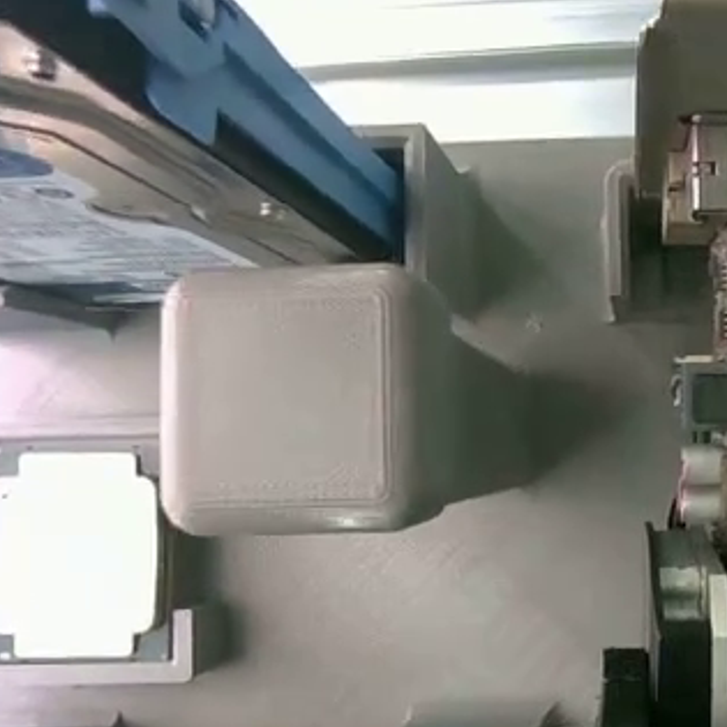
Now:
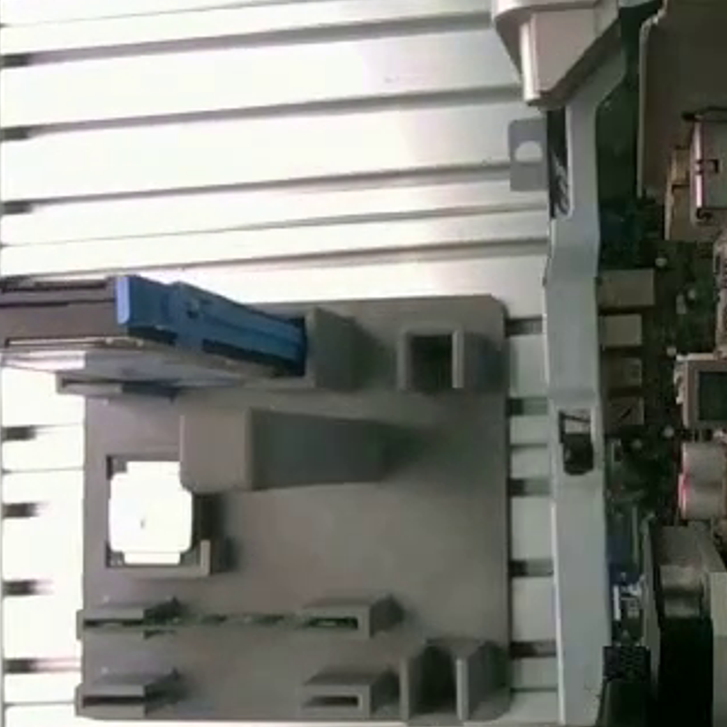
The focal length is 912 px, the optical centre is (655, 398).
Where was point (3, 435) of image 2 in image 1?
out of view
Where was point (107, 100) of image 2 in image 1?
out of view
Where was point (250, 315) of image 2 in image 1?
[313, 99]
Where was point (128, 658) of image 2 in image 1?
out of view
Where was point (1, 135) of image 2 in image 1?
out of view
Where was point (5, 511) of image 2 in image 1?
out of view
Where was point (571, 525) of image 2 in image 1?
out of view
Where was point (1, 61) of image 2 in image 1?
out of view
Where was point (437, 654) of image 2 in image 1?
out of view
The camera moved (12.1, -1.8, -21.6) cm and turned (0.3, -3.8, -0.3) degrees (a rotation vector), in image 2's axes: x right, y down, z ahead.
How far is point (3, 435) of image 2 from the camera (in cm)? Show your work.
In image 1: out of view, so can't triangulate
Depth ≈ 47.8 cm
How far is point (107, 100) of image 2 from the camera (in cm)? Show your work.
In image 1: out of view, so can't triangulate
Depth ≈ 48.5 cm
